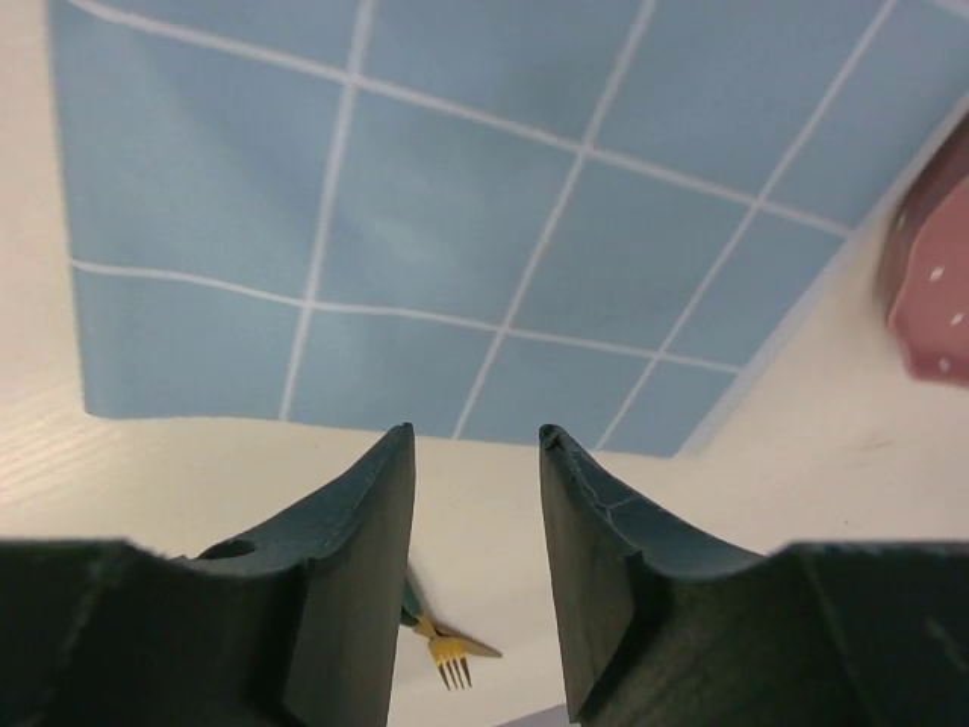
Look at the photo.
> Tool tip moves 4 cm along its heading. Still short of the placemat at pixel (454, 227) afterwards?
yes
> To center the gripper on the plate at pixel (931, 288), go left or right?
The answer is right.
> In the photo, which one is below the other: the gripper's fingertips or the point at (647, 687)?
In the photo, the point at (647, 687) is below the gripper's fingertips.
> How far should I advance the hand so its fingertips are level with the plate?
The plate is 12.5 cm ahead.
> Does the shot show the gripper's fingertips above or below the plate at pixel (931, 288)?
The gripper's fingertips appear below the plate at pixel (931, 288) in the shot.
